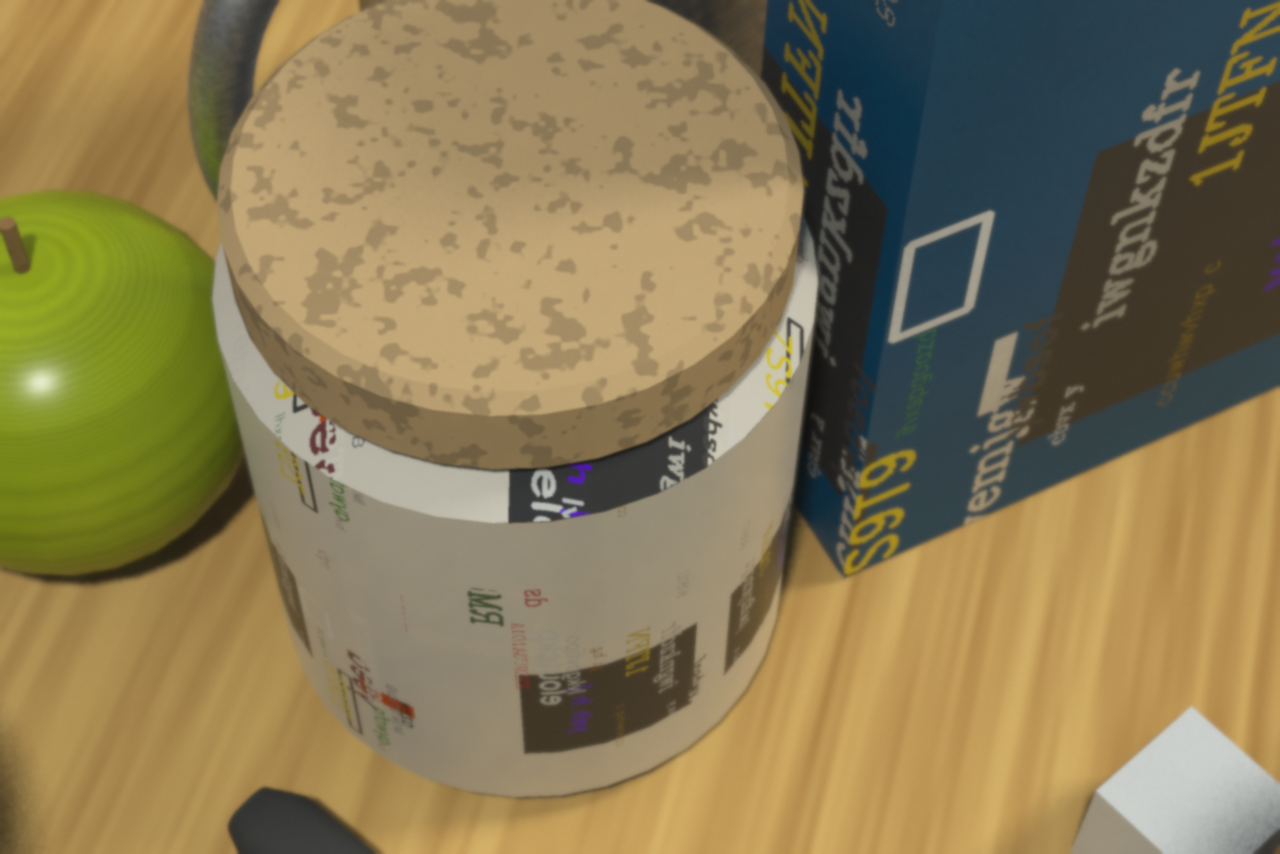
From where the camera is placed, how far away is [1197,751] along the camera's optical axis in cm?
31.3

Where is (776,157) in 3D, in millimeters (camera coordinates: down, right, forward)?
(-34, 17, 270)

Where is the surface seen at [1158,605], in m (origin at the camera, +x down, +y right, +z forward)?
(0.030, 0.086, 0.352)

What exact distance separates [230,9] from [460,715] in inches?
4.20

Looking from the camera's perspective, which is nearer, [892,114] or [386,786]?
[892,114]

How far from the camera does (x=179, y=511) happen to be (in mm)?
331

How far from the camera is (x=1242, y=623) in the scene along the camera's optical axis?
0.350 metres

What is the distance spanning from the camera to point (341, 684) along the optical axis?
31.7 cm

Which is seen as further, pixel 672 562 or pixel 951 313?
pixel 951 313

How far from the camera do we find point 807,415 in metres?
0.340

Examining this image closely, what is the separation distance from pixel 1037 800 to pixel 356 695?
107mm

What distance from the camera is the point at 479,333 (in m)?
0.253

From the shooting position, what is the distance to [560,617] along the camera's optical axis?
0.281 m

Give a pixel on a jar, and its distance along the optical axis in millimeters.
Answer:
(519, 377), 250 millimeters

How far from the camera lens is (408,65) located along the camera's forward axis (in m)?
0.279

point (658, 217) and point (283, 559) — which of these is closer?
point (658, 217)

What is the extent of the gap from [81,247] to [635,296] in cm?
10.6

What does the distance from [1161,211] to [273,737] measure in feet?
0.521
